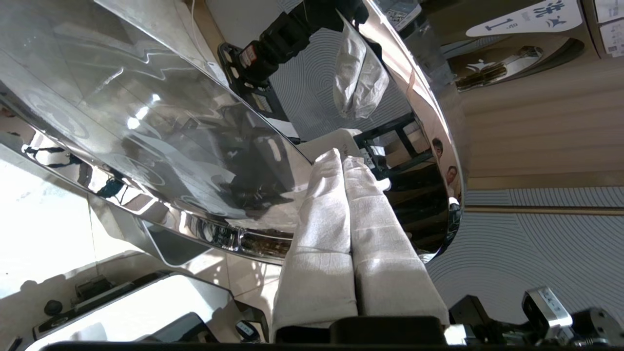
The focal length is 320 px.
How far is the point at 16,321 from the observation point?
0.659m

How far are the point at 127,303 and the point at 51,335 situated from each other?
0.108 metres

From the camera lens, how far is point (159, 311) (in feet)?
2.007

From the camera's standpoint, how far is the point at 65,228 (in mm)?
725

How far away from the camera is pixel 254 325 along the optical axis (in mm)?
730

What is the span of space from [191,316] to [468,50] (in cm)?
86.0

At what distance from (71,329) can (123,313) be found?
7.4cm

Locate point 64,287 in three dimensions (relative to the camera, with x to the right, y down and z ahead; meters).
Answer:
(-0.563, 0.242, 0.717)

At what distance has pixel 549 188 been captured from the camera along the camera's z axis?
953mm

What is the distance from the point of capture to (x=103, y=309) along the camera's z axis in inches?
21.73

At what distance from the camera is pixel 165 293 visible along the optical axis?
62.4cm

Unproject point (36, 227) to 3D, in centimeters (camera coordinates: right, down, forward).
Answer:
(-60.2, 10.2, 69.1)

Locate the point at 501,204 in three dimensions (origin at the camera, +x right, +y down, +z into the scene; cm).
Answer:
(63.0, 8.0, 106.3)

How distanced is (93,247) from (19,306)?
0.539 feet

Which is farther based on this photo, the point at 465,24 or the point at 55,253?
the point at 55,253

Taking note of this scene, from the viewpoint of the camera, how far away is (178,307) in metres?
0.637

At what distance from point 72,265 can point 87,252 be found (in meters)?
0.038

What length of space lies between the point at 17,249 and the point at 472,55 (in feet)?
3.671

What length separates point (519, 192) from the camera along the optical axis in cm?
101.3
